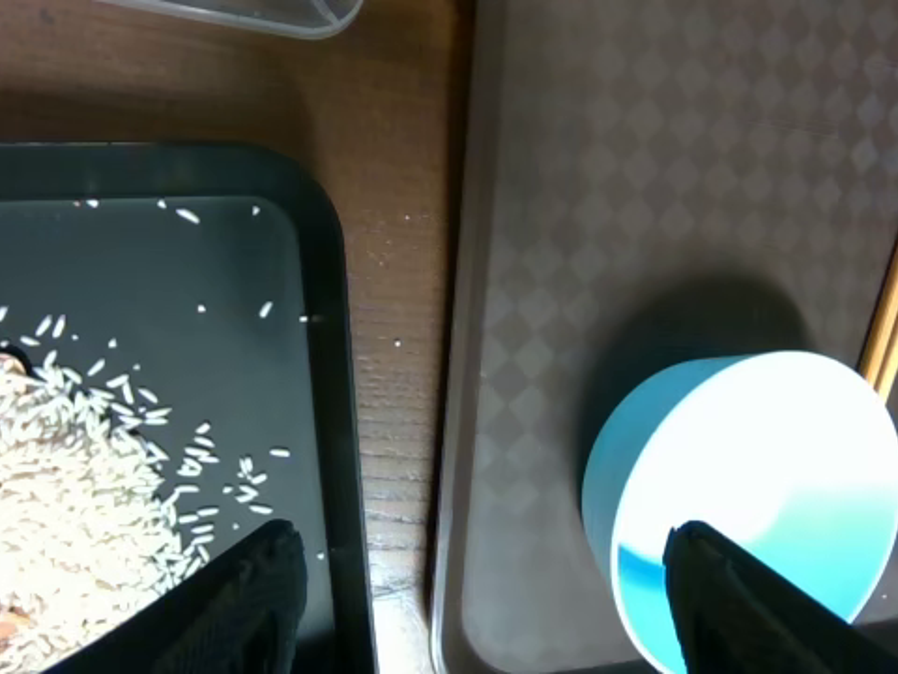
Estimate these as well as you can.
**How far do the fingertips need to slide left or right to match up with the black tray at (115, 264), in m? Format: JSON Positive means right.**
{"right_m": -0.106}

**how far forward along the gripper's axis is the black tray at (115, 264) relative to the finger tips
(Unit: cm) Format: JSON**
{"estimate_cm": 9.4}

